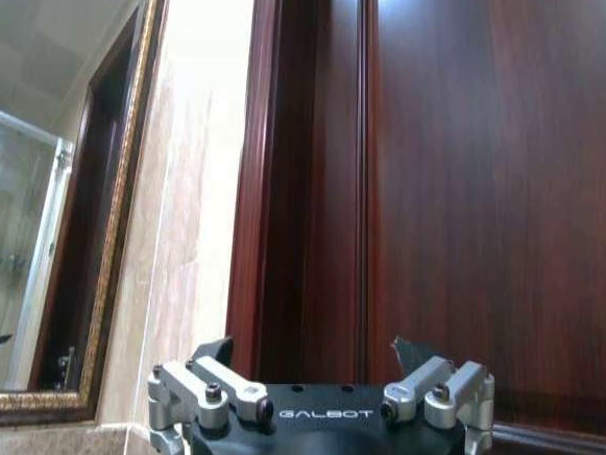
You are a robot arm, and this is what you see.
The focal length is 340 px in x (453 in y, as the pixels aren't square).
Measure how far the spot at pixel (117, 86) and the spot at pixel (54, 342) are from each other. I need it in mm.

924 mm

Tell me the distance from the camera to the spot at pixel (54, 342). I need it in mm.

1516 mm

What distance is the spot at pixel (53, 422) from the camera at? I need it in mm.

668 mm

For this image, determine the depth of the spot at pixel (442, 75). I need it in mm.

535 mm

